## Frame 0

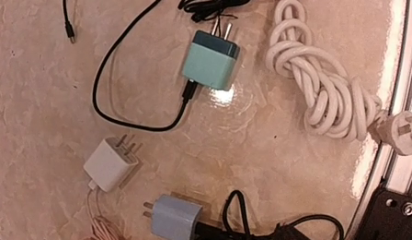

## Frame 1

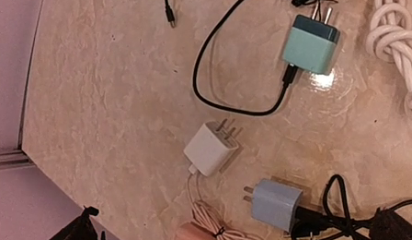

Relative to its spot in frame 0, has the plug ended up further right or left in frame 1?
right
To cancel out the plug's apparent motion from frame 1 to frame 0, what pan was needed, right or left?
left
